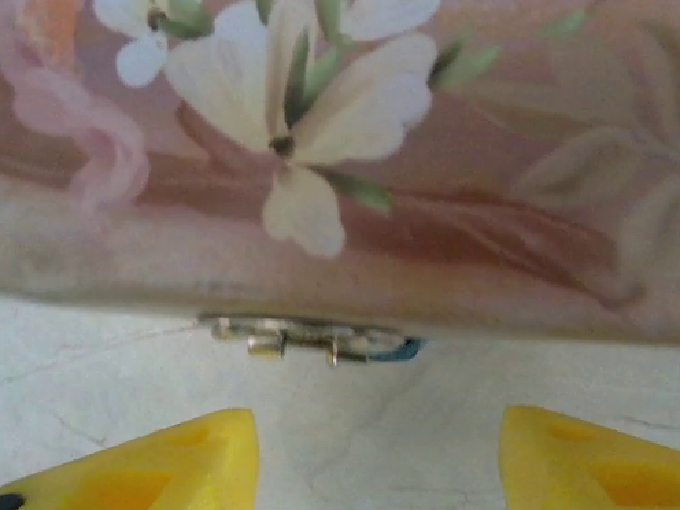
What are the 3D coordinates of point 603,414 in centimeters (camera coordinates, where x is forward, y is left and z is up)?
(12.6, -6.3, -3.8)

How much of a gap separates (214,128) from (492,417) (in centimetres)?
10.4

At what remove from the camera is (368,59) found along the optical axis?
2.17 inches

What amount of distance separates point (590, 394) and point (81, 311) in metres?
0.13

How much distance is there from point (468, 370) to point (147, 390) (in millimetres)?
83

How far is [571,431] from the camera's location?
0.258ft

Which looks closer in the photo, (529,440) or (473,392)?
(529,440)

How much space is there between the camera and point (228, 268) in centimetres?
5.4

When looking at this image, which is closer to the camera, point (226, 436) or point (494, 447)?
point (226, 436)

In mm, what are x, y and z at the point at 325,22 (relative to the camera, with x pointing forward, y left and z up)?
(55, 1, 24)

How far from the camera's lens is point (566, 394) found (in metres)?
0.13

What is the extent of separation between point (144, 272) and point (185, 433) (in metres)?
0.04

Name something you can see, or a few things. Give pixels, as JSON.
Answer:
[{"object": "padlock", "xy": [313, 342]}, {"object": "tin", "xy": [512, 107]}]

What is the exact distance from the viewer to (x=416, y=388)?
0.13m

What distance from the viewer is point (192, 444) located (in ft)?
0.26

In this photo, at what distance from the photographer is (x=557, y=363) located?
0.13 m

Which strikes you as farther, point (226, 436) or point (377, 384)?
point (377, 384)

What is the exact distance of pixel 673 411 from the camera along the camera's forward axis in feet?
0.41
